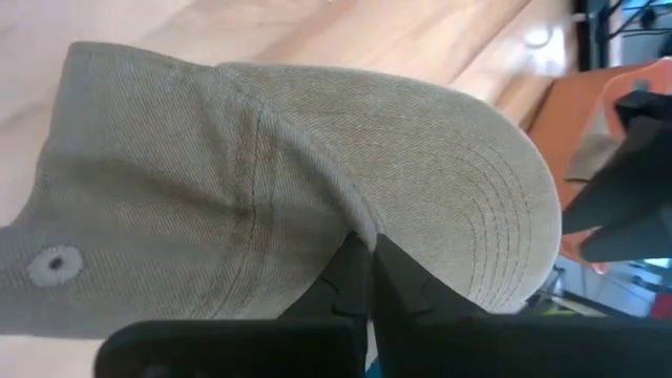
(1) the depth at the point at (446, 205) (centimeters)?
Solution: ~11.8cm
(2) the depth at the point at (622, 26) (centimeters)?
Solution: ~56.9cm
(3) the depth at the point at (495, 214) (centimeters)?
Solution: ~12.1cm
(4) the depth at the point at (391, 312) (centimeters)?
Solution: ~7.3cm
